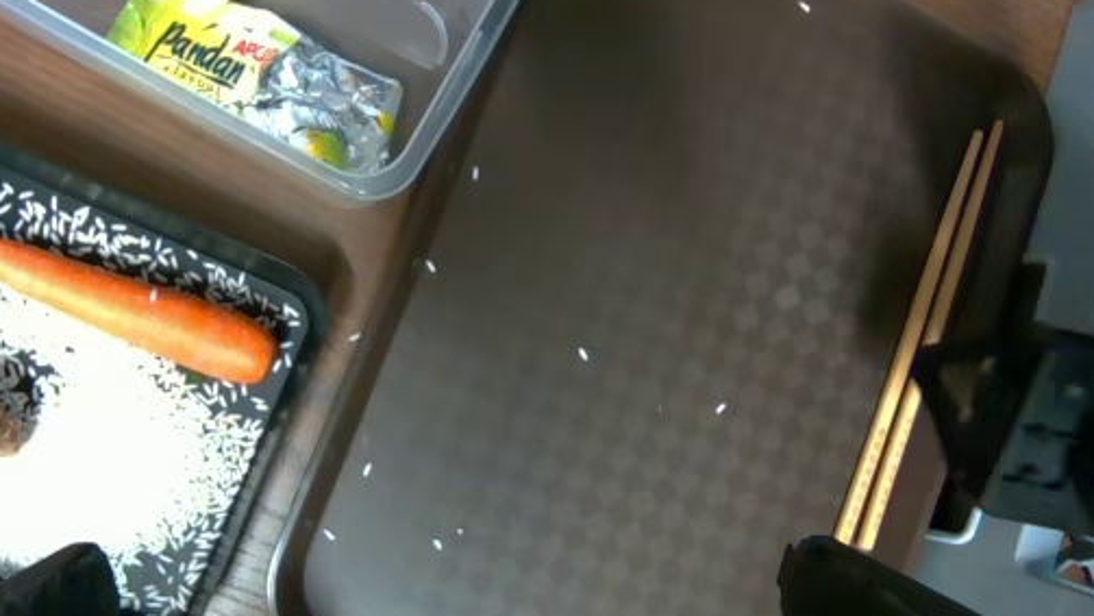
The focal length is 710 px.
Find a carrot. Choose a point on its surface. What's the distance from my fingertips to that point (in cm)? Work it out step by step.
Where the fingertips would meet: pixel (443, 578), depth ≈ 9.5 cm
Carrot: pixel (164, 318), depth ≈ 29.7 cm
Ahead = object depth − fingertip depth = 29.7 − 9.5 = 20.2 cm
Right of the fingertips ≈ -12.0 cm
Down from the fingertips ≈ -3.8 cm
Straight-line distance = √(ahead² + right² + down²) = √(20.2² + (-12.0)² + (-3.8)²) = 23.8 cm
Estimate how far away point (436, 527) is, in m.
0.337
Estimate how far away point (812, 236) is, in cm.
36.2
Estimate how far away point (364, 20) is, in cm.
33.4
